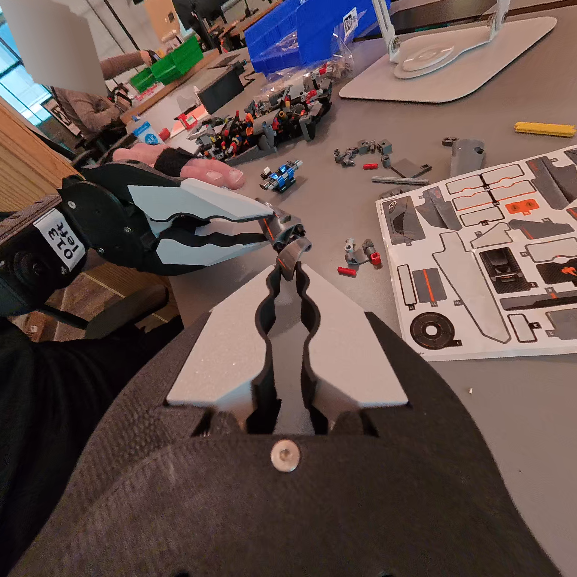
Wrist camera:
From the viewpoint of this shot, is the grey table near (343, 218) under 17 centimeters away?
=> no
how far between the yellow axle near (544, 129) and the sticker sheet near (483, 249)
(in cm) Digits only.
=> 13.7
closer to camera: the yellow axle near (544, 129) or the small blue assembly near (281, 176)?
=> yellow axle
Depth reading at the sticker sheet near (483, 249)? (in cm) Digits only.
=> 16.1
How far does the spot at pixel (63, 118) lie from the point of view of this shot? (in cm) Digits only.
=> 220.1
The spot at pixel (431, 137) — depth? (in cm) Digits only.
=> 25.7
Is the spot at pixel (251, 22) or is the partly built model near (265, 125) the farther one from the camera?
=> spot at pixel (251, 22)
